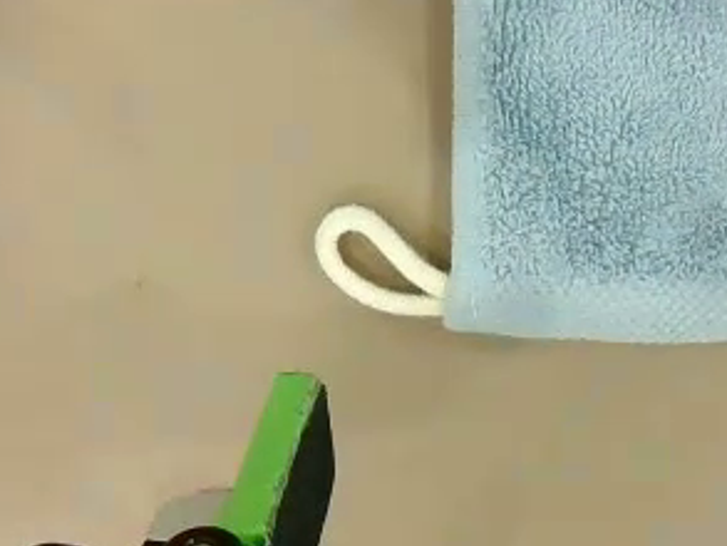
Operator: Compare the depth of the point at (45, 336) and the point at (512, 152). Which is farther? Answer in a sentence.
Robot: The point at (45, 336) lies farther out.
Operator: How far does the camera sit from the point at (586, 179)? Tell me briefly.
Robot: About 0.184 m.
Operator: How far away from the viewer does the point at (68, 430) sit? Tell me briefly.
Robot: Roughly 0.234 m from the viewpoint.
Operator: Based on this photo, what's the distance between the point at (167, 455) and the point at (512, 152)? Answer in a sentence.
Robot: My estimate is 0.122 m.
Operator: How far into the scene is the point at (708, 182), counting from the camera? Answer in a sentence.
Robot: The point at (708, 182) sits about 0.180 m away.
